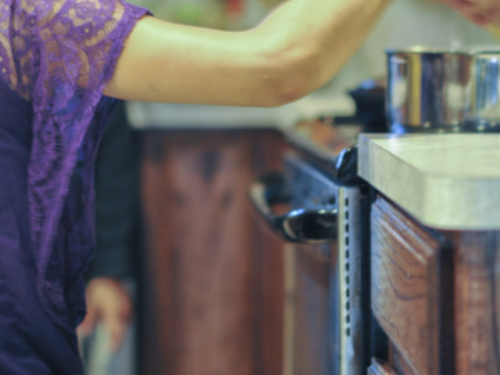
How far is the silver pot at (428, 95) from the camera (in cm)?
233.5
